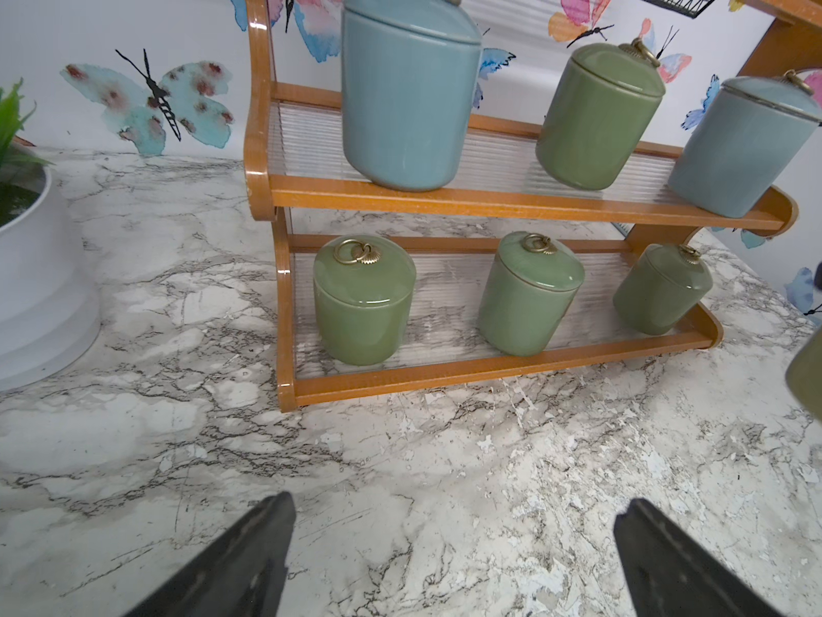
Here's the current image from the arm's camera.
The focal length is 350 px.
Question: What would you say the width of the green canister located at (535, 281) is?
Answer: 73 mm.

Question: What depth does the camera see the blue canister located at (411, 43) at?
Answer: 160 mm.

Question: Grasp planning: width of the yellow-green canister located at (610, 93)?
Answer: 71 mm.

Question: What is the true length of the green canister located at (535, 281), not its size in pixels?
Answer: 105 mm.

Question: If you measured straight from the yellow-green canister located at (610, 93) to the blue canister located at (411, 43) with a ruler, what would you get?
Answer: 151 mm.

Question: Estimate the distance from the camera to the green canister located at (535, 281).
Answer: 280 mm.

